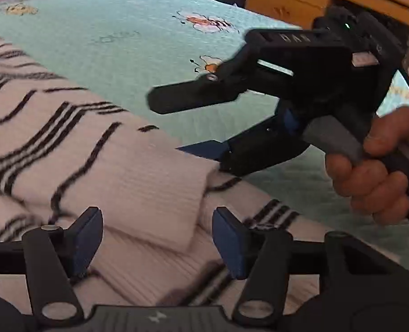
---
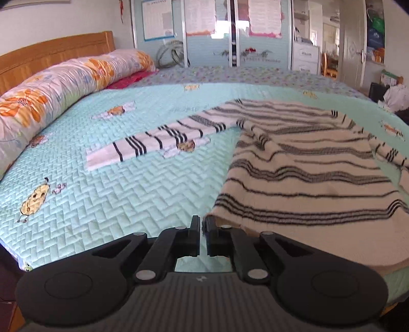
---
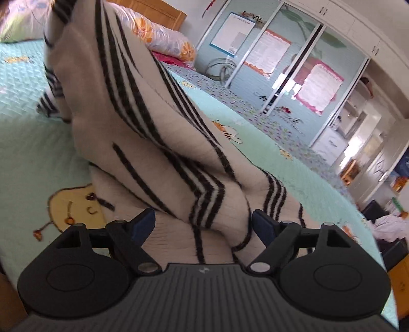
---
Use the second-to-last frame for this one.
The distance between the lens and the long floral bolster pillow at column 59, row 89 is 0.58 m.
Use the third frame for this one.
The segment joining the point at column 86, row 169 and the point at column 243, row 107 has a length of 1.13 m.
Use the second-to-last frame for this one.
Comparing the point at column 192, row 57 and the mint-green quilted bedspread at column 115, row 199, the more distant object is the point at column 192, row 57.
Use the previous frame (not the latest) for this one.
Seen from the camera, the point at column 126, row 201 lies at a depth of 0.28 m.
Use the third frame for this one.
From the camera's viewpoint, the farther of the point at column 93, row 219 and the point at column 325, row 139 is the point at column 325, row 139.
